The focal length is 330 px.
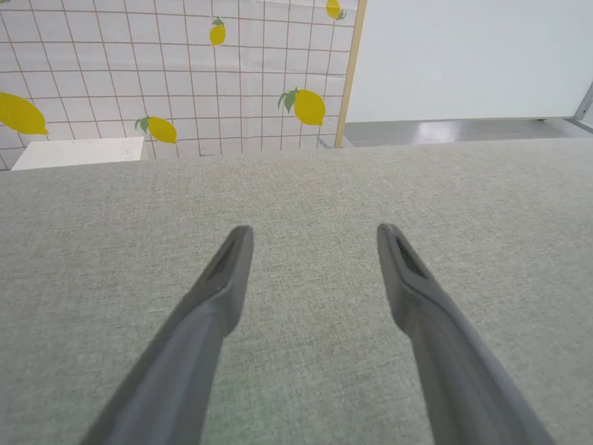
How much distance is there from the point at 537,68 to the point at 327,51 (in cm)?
88.7

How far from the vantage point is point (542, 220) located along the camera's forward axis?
0.222m

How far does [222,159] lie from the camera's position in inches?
10.45

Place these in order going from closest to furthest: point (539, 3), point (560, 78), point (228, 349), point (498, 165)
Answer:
1. point (228, 349)
2. point (498, 165)
3. point (539, 3)
4. point (560, 78)

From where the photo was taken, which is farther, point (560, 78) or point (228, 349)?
point (560, 78)

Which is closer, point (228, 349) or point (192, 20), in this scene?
point (228, 349)

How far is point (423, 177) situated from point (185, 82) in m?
0.592

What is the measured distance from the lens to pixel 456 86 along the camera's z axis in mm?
1048

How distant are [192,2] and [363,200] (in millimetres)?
584

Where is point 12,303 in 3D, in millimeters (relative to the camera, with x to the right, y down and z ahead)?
(-128, 37, 146)

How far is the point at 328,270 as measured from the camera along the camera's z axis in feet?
0.565

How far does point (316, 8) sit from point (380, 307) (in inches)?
26.97

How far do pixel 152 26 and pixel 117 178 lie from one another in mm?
513

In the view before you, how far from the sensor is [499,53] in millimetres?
1011

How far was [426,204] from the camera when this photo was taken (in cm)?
22.8

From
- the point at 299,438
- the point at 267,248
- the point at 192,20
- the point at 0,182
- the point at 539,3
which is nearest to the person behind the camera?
the point at 299,438

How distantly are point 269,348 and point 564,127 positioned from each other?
173.0 centimetres

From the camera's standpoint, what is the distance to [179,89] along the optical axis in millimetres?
681

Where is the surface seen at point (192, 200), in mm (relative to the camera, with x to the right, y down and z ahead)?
(-68, -14, 214)

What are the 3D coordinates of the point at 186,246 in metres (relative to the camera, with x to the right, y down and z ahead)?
(-0.060, 0.013, 0.179)

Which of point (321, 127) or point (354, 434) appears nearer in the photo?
point (354, 434)

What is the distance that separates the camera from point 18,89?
1.980 ft

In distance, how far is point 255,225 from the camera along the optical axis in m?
0.197
